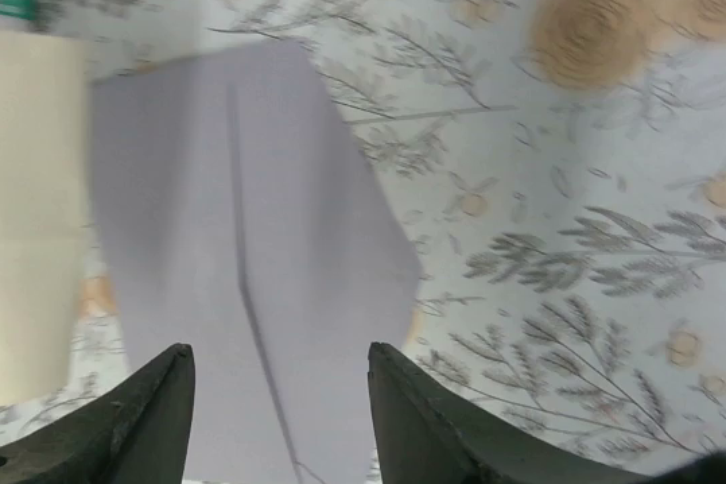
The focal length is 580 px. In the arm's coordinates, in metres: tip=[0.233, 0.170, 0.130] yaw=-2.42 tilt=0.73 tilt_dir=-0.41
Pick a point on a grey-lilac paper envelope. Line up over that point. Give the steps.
Grey-lilac paper envelope: at (259, 255)
Spot straight below the gripper: (383, 265)
Gap right in the picture ≈ -0.062 m
Gap up in the picture ≈ 0.001 m
Picture right, in the arm's axes = (cos(yaw), sin(yaw)) = (cos(-2.42), sin(-2.42)) = (-0.751, -0.661)
Picture up, in the arm's axes = (-sin(yaw), cos(yaw)) = (0.661, -0.751)
Move = gap right · picture right + gap up · picture up = -0.062 · (-0.751, -0.661) + 0.001 · (0.661, -0.751) = (0.047, 0.040) m
New position = tip + move = (0.233, 0.170) + (0.047, 0.040) = (0.280, 0.210) m
Distance to move = √(0.047² + 0.040²) = 0.062 m
Lined up before moving (within 0.02 m)? 0.062 ≥ 0.02, so no
